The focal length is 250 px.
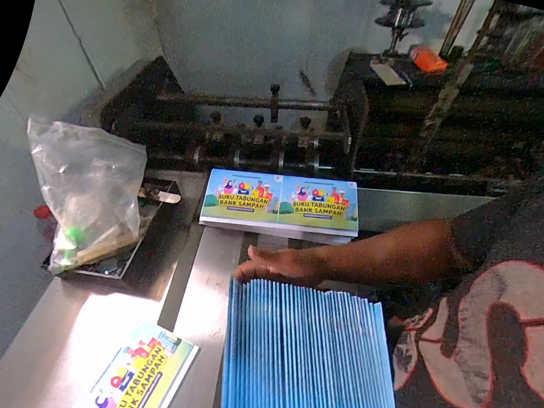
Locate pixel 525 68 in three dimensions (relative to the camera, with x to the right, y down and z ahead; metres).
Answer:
(0.566, -0.303, 0.560)

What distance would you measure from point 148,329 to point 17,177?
1.564 ft

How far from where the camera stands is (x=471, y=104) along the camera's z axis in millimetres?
598

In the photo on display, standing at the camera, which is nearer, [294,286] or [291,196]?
[294,286]

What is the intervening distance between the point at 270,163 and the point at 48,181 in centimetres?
45.1

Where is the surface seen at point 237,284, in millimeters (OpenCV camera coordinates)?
(-46, 106, 330)

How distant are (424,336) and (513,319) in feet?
0.339

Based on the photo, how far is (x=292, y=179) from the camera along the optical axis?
0.526m

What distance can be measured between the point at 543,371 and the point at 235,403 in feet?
0.829

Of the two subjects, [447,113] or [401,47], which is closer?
[447,113]

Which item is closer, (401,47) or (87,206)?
(87,206)

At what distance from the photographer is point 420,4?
606mm

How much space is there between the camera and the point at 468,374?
19.8 centimetres

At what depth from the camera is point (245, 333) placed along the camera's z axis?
1.000ft

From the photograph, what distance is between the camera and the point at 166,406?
35.1 cm

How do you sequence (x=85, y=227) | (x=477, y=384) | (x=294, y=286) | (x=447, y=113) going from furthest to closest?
(x=447, y=113)
(x=85, y=227)
(x=294, y=286)
(x=477, y=384)

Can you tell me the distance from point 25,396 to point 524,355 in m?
0.951

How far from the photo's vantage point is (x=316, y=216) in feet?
1.598

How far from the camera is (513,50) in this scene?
1.705 feet

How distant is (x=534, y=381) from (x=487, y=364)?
31mm

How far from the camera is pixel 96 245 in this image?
0.426 m

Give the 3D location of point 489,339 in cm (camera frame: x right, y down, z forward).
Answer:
(16.2, 10.1, 18.8)

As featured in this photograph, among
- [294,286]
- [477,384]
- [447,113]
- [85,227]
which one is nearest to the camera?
[477,384]
